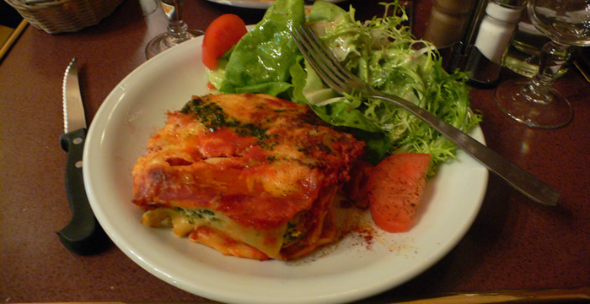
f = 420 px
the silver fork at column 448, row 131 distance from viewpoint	27 centimeters
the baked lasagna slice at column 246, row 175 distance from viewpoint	24 centimeters
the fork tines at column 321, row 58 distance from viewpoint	32 centimeters
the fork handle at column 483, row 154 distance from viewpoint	26 centimeters
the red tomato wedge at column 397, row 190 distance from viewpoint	26 centimeters
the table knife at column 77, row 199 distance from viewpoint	26 centimeters
